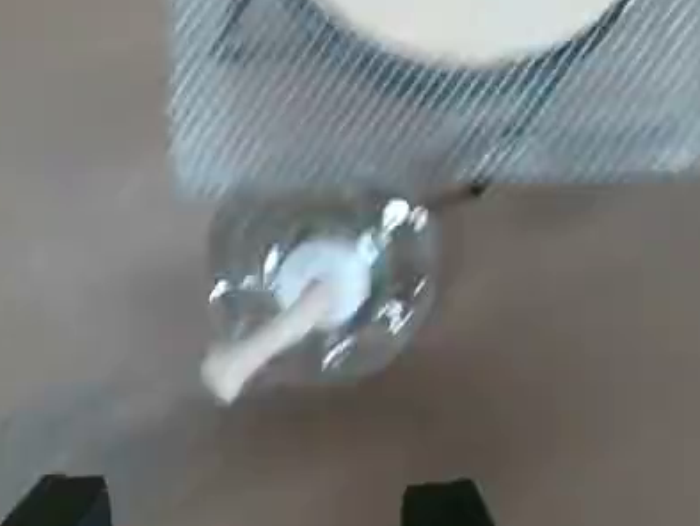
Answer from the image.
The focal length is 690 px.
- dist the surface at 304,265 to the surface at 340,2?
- The distance is about 13.9 centimetres.
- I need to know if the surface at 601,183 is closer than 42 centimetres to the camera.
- yes
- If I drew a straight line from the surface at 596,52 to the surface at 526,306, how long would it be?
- I'd say 14.6 centimetres.
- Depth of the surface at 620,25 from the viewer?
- That's 14.7 centimetres.
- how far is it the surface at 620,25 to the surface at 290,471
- approx 20.1 centimetres
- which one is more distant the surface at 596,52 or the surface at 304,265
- The surface at 304,265 sits farther back.
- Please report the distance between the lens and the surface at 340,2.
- It's roughly 14.1 centimetres from the lens.
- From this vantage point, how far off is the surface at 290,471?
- Approximately 27.3 centimetres.
